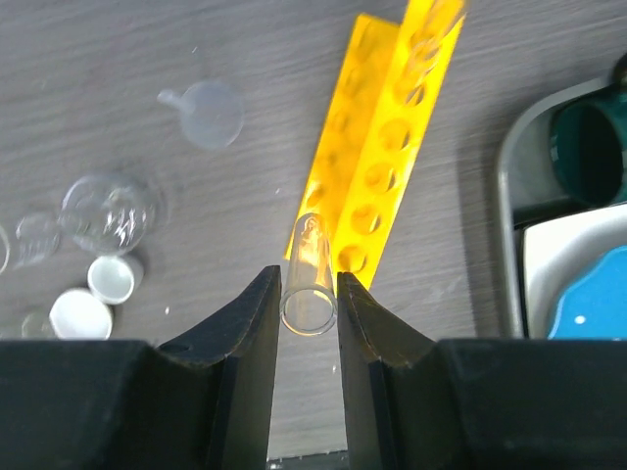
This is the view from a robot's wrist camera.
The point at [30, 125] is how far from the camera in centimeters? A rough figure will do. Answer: about 38 cm
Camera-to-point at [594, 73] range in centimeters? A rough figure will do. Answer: about 34 cm
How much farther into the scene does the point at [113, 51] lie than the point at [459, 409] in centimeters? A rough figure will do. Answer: about 33 cm
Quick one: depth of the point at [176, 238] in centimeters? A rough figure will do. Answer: about 39 cm
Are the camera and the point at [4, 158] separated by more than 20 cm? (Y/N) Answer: Y
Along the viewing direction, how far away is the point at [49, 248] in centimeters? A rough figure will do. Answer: about 39 cm
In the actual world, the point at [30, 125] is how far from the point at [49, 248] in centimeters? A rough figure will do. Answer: about 12 cm
